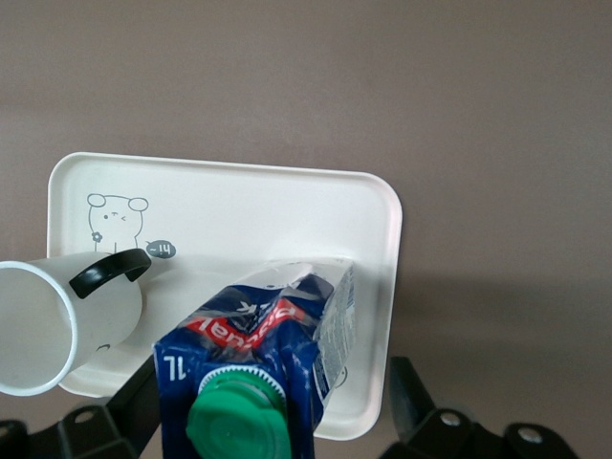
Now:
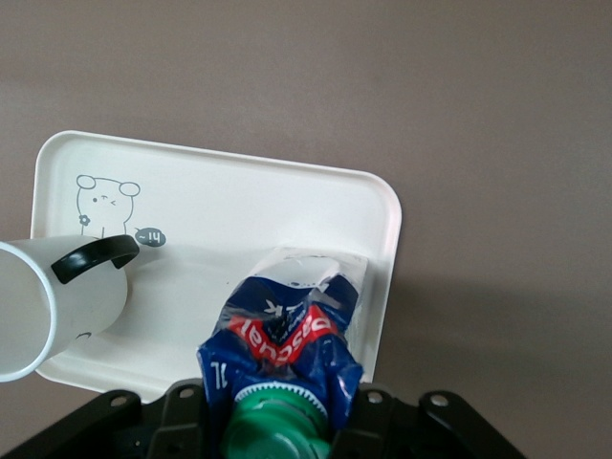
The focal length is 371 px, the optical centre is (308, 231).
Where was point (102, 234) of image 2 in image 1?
[115, 249]
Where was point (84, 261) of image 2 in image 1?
[100, 276]
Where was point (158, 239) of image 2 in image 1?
[168, 251]
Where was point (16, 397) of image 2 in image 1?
[42, 411]
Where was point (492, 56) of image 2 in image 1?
[480, 52]
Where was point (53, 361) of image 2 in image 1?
[74, 375]
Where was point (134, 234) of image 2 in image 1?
[145, 247]
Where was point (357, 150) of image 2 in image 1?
[354, 152]
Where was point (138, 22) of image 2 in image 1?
[137, 44]
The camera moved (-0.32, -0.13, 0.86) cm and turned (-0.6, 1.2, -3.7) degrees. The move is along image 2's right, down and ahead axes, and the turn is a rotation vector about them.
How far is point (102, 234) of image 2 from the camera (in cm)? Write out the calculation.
Same point in image 1: (115, 249)
Lens distortion: small
Without the rotation = (115, 249) rotated by (0.6, -1.2, 3.7) degrees = (104, 232)
Shift in x = 104 − 102 = 2 px, too small to triangulate
Depth ≈ 32.3 cm
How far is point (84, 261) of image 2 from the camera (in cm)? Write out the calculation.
Same point in image 1: (100, 276)
Lens distortion: small
Without the rotation = (100, 276) rotated by (0.6, -1.2, 3.7) degrees = (88, 259)
Shift in x = 88 − 84 = 4 px, too small to triangulate
Depth ≈ 24.9 cm
